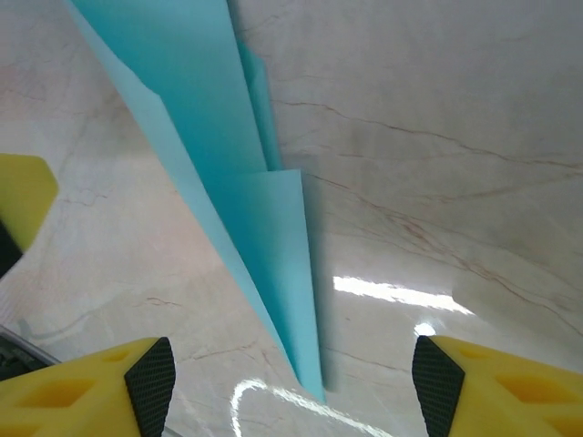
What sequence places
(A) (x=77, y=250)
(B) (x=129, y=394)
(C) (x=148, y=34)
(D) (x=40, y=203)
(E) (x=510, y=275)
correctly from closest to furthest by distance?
1. (B) (x=129, y=394)
2. (E) (x=510, y=275)
3. (D) (x=40, y=203)
4. (C) (x=148, y=34)
5. (A) (x=77, y=250)

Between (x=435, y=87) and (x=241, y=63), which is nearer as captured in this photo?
(x=435, y=87)

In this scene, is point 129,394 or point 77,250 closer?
point 129,394

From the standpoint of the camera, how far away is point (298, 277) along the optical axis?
138 millimetres

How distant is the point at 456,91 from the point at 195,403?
206mm

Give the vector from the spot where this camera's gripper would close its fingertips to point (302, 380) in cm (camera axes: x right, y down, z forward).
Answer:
(0.5, 3.1, 5.5)

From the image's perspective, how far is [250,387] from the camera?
0.575 ft

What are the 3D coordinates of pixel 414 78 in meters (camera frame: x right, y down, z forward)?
(0.036, -0.040, 0.102)

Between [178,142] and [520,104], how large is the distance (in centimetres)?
13.2

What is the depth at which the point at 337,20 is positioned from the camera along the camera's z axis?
11.1cm

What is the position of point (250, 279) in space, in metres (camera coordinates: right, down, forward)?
(-0.016, 0.026, 0.155)

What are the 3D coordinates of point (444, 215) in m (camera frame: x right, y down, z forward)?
(0.047, -0.001, 0.105)

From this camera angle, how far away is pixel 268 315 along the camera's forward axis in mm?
151

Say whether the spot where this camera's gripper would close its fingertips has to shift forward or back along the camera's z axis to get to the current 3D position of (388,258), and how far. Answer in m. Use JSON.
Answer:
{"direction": "forward", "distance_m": 0.026}

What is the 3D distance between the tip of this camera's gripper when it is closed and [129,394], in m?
0.040

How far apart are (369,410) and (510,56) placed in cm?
12.6

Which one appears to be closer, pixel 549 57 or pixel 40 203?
pixel 549 57

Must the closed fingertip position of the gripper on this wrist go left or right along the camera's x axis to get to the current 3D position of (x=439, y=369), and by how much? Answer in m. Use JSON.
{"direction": "right", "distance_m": 0.032}

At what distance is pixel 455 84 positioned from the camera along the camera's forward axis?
0.096 meters

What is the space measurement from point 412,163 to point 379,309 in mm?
51

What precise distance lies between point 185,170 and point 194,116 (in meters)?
0.027

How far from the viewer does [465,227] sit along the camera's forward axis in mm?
103

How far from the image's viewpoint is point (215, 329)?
18.1cm

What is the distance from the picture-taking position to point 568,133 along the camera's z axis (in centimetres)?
8.5

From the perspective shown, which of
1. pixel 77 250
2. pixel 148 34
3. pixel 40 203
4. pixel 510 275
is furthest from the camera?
pixel 77 250

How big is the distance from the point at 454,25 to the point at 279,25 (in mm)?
57

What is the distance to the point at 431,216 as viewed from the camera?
0.107m
